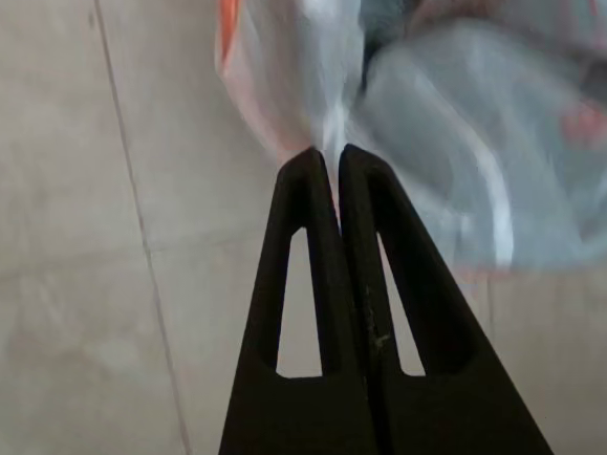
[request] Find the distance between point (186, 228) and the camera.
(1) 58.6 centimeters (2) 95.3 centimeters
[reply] 1
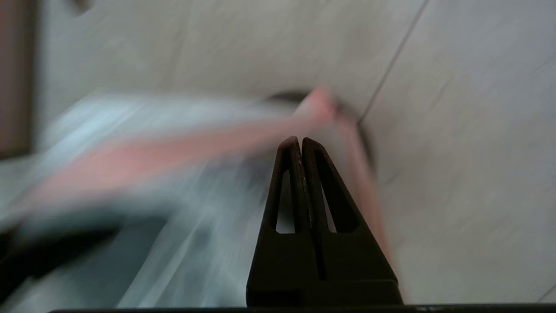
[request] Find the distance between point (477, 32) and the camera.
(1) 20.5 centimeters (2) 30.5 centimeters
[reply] 2
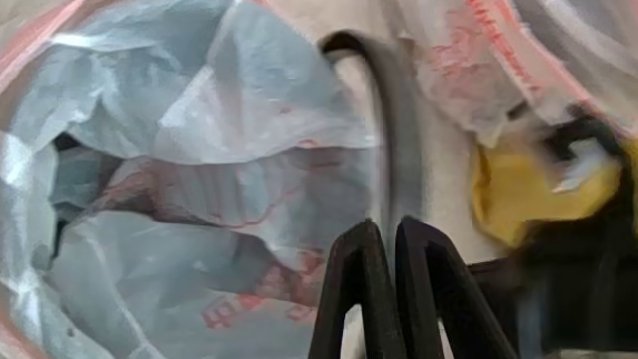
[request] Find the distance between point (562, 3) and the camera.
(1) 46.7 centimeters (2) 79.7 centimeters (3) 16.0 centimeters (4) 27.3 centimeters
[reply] 2
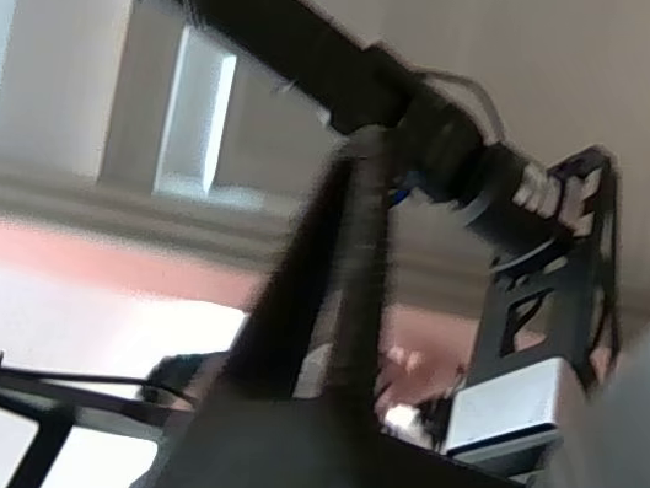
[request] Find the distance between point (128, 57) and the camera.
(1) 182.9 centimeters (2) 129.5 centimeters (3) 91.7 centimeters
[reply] 2
